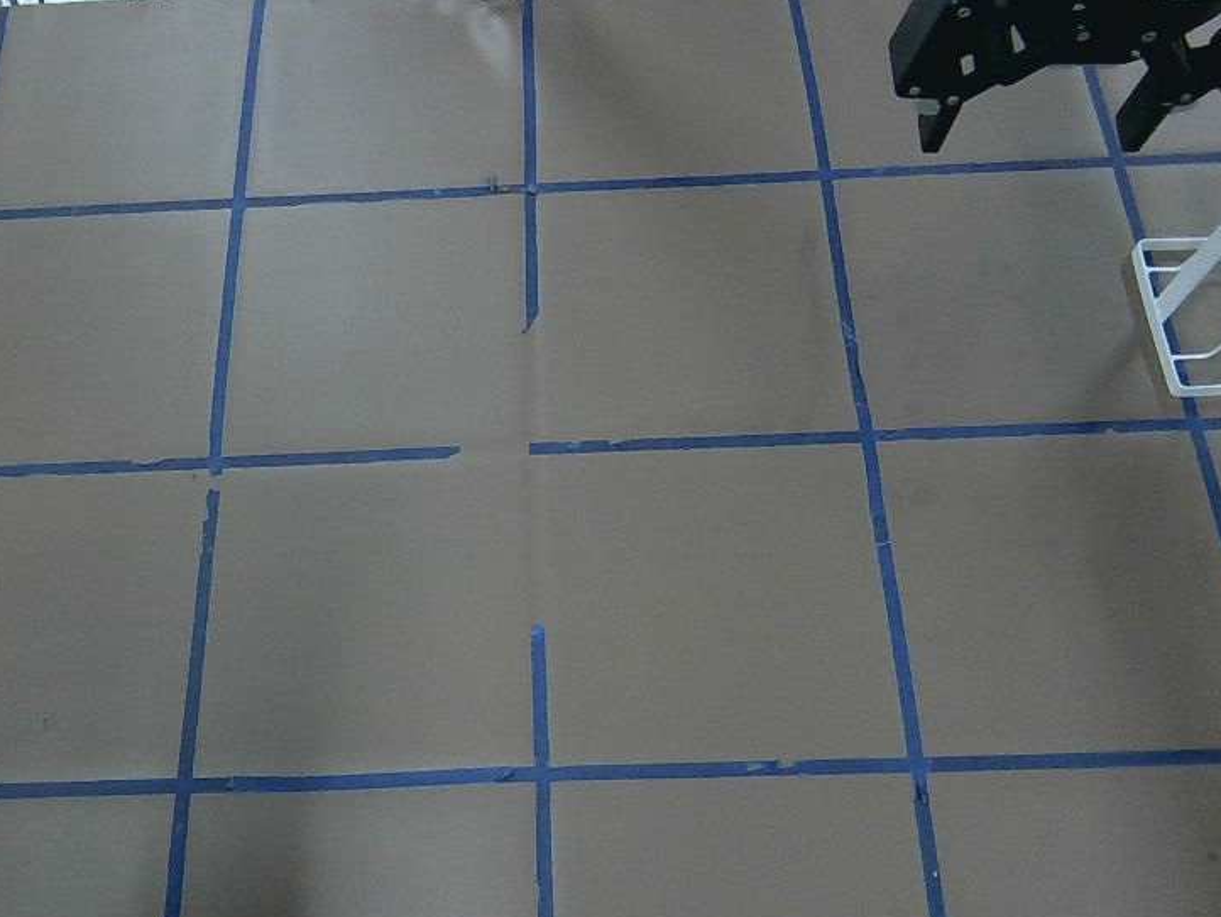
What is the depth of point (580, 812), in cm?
77.3
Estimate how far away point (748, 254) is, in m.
0.946
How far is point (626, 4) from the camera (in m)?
1.054
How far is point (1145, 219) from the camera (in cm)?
93.9
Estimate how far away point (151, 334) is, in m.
0.946
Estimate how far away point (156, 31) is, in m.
1.083
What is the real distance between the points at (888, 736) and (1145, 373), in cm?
34.7
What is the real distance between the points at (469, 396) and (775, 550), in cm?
25.6
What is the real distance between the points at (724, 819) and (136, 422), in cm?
52.3
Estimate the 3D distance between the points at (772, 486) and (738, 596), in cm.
8.9
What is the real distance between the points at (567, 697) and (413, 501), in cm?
18.4
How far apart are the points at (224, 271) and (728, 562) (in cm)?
46.8
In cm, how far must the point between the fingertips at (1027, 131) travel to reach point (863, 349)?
35.6
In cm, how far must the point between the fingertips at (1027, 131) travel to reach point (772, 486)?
35.6
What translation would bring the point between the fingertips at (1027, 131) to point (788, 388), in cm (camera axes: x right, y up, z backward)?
-3.1, -9.8, -34.2
